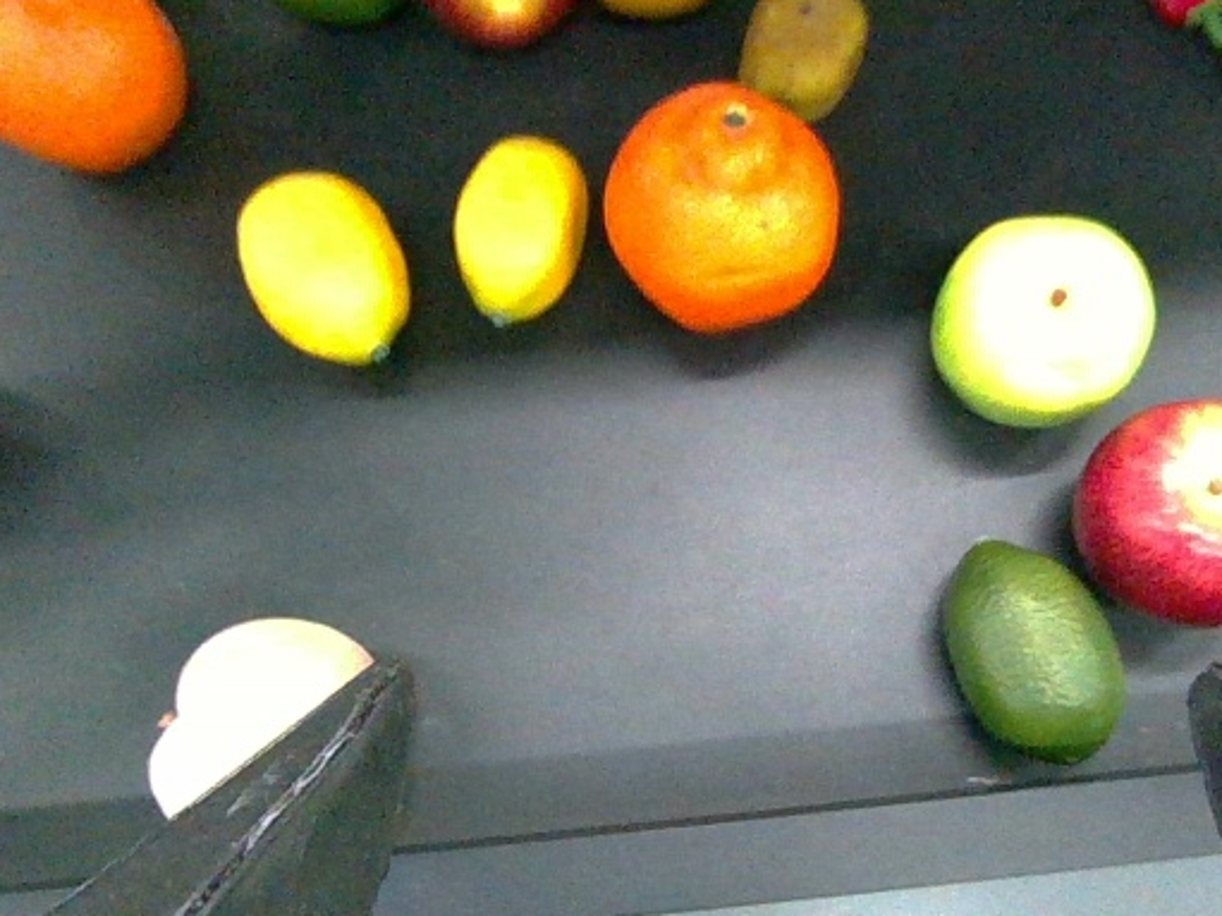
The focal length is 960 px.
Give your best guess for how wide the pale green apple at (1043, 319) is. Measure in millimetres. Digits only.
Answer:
86
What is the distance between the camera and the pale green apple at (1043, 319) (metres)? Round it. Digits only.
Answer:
0.36
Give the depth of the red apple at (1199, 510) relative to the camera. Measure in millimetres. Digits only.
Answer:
336
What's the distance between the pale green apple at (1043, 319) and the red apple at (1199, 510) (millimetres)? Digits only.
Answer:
90
